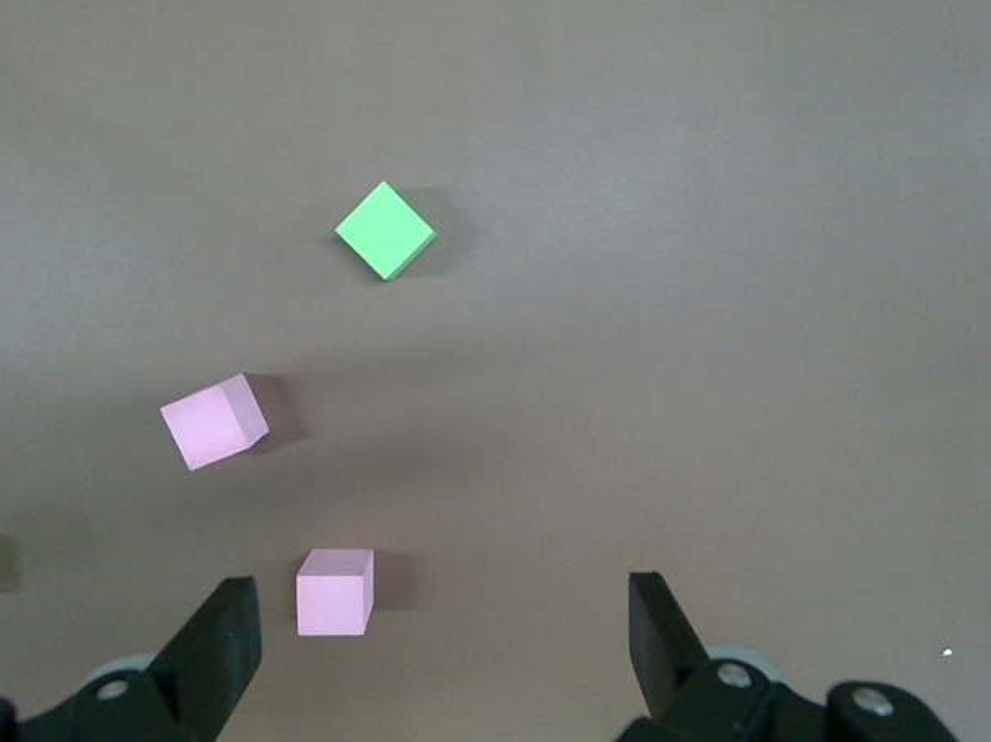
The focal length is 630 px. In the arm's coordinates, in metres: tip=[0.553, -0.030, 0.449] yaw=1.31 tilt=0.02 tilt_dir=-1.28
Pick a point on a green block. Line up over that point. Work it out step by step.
Green block: at (383, 228)
Spot straight below the gripper: (479, 356)
Error right in the image ~ -0.080 m
Error up in the image ~ 0.120 m
Image right, in the arm's axes = (cos(yaw), sin(yaw)) = (cos(1.31), sin(1.31)) = (0.258, 0.966)
Image up, in the arm's axes = (-sin(yaw), cos(yaw)) = (-0.966, 0.258)
Move = error right * image right + error up * image up = -0.080 * (0.258, 0.966) + 0.120 * (-0.966, 0.258) = (-0.137, -0.046) m
Target = tip + move = (0.553, -0.030) + (-0.137, -0.046) = (0.416, -0.076) m
Distance to move = sqrt((-0.137)**2 + (-0.046)**2) = 0.145 m
Already lined up (within 0.02 m)? 0.145 >= 0.02, so no
